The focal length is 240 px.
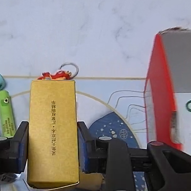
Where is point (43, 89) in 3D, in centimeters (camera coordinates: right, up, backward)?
(-3.1, 0.3, -13.7)

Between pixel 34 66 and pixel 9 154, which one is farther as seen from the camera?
pixel 34 66

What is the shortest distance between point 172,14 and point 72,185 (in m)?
0.40

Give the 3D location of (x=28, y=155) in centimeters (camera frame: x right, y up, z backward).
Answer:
(-3.4, -3.2, -11.8)

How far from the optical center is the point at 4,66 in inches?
14.22

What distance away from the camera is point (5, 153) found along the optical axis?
93 millimetres

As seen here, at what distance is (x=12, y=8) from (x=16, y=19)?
0.144ft

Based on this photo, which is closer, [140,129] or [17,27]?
[140,129]

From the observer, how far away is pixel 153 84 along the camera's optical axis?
26.3cm

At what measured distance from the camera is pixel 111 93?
33.0cm

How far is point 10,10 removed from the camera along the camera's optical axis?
1.457 ft

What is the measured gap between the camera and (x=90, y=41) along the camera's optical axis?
1.269 feet

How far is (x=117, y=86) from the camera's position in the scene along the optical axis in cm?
33.6

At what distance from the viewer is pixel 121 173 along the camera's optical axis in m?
0.07

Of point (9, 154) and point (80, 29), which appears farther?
point (80, 29)

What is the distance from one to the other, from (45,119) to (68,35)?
0.29m

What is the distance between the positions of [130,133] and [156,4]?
0.907 ft

